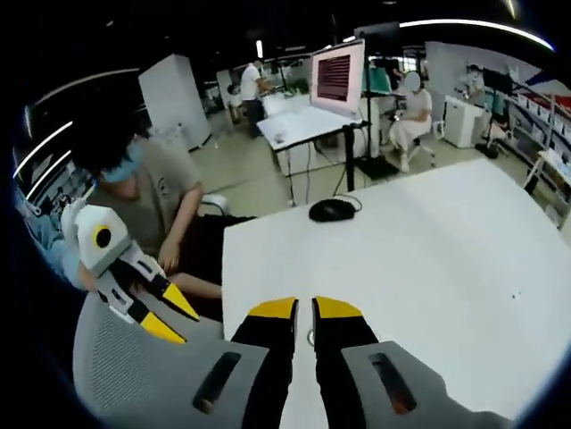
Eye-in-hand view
<question>Give me the range from the camera to pixel x=176, y=164.</question>
<answer>58.1 centimeters</answer>
<question>Could you estimate how far pixel x=300, y=117 is from the camera?</question>
<answer>59.5 centimeters</answer>
<question>What depth would a depth sensor at the camera report for pixel x=194, y=238?</question>
<answer>70.0 centimeters</answer>
<question>I need to know which is nearer the camera, pixel x=188, y=281 or pixel x=410, y=292.</question>
<answer>Pixel x=410, y=292</answer>
<question>How far does the camera sit from pixel x=335, y=155?</question>
<answer>219.9 centimeters</answer>
